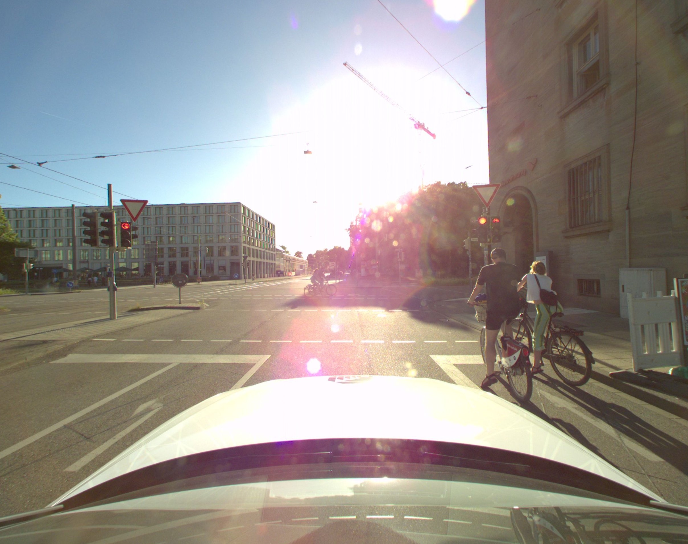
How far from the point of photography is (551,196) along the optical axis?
32.8 ft

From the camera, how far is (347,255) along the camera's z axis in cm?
7860

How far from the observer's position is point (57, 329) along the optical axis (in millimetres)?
7541

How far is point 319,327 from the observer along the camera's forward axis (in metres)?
7.87

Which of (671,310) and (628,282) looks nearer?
(671,310)

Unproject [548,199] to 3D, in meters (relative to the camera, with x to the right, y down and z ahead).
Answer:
(7.59, -2.64, 10.15)

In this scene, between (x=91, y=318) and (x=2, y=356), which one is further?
(x=91, y=318)

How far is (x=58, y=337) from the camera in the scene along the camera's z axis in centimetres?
672

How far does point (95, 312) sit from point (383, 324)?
12.2 m

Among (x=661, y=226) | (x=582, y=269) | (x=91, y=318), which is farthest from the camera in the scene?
(x=91, y=318)

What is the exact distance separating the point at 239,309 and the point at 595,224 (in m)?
12.7

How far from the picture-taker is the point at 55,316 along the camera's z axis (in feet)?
36.1

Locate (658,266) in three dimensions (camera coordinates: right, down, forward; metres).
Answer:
(7.56, -0.12, 6.54)

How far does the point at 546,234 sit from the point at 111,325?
14920 mm

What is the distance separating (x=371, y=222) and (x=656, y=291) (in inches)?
1835

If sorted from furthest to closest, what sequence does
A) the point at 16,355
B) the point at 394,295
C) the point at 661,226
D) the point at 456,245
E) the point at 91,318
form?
the point at 456,245
the point at 394,295
the point at 91,318
the point at 661,226
the point at 16,355

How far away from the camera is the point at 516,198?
12.8m

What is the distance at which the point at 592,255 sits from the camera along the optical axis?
838 centimetres

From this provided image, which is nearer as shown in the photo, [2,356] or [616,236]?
[2,356]

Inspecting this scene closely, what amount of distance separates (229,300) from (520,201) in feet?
51.8

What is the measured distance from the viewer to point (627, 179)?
23.8 feet

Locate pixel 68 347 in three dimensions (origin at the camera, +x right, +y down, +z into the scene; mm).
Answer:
(-5779, 1571, 5844)

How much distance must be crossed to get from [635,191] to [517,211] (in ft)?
22.1
